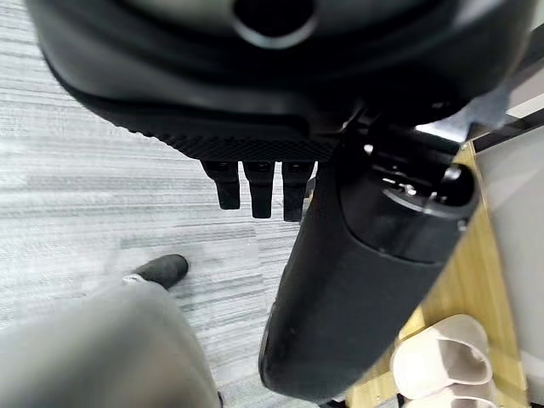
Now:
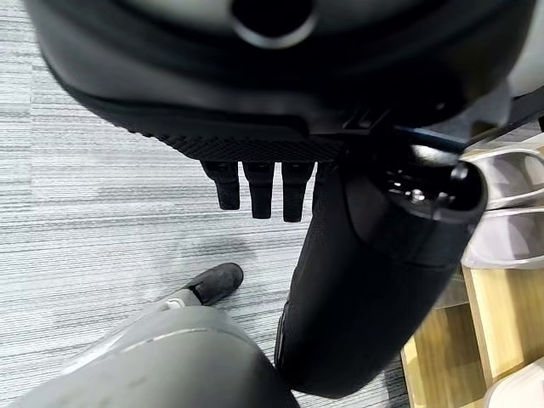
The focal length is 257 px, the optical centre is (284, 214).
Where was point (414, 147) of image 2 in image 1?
moved
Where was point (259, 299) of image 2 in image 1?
[205, 289]
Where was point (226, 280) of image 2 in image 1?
[169, 272]
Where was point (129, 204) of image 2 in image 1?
[61, 194]
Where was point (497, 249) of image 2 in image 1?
hidden
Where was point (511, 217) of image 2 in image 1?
hidden
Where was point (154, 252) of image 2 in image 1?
[90, 243]
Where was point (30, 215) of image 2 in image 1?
out of view
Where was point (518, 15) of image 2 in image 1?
on the gripper
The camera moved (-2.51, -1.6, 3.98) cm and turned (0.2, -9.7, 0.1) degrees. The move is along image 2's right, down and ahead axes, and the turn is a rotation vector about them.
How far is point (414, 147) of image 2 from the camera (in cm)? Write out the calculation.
In image 1: it moved, so can't triangulate
Depth ≈ 5.6 cm
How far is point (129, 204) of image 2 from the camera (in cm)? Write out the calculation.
In image 1: (61, 194)
Lens distortion: small
With the camera's turn undone = (61, 194) rotated by (-0.2, 9.7, -0.1) degrees = (128, 197)
Disparity in y = 197 - 204 = -7 px, too small to triangulate
Depth ≈ 51.9 cm
